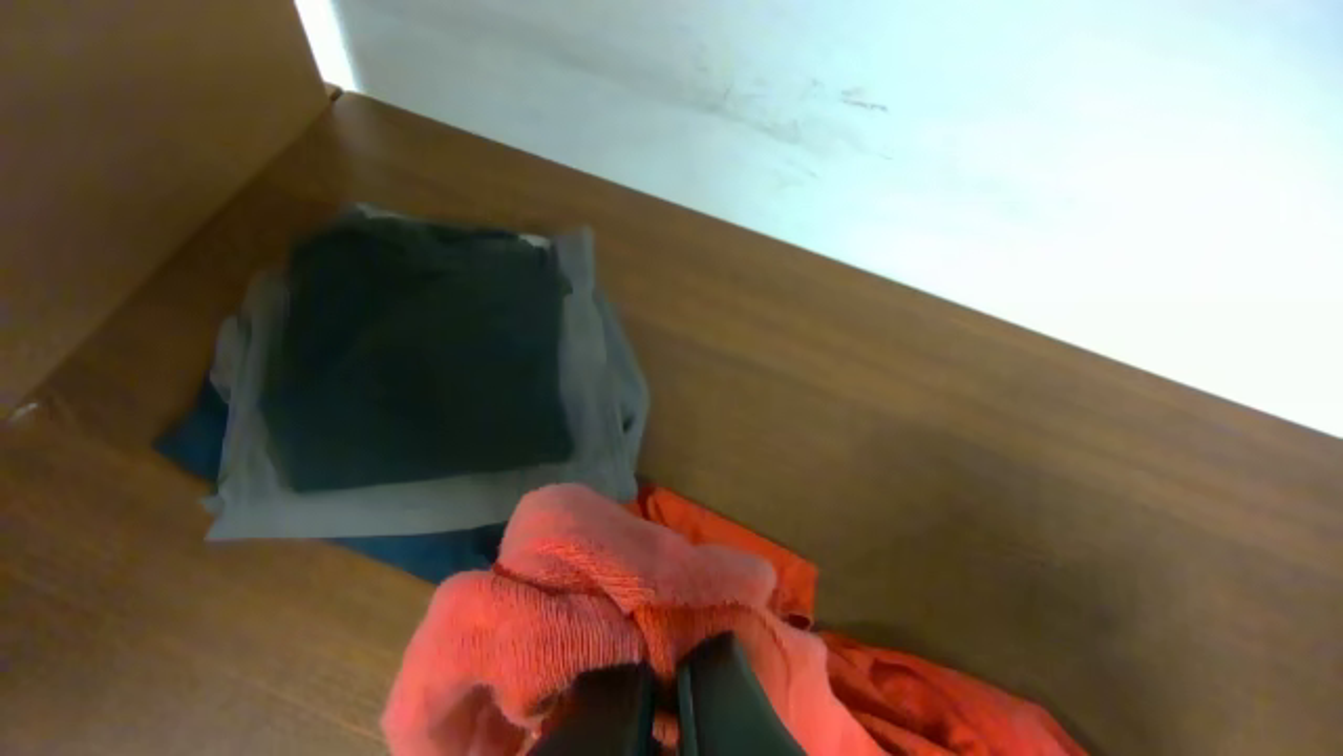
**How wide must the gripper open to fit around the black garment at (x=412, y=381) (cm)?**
approximately 17.9cm

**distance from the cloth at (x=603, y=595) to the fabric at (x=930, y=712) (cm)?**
approximately 42.4cm

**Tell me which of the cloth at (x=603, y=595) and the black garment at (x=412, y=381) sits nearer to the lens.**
the cloth

